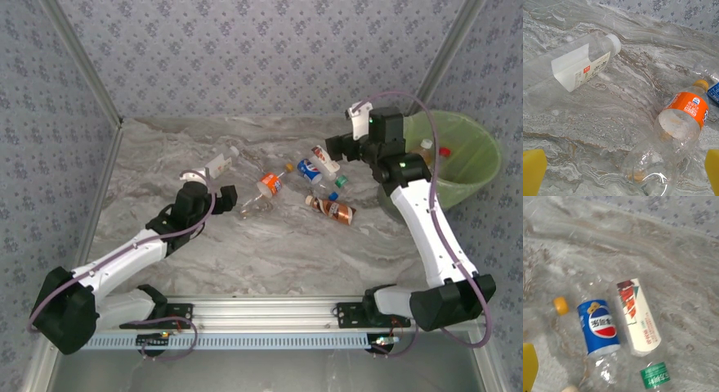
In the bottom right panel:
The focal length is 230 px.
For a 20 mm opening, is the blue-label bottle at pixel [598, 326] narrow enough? No
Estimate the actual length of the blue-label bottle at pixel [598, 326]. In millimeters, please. Around 84 mm
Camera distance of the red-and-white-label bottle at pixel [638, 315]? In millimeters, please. Around 361 mm
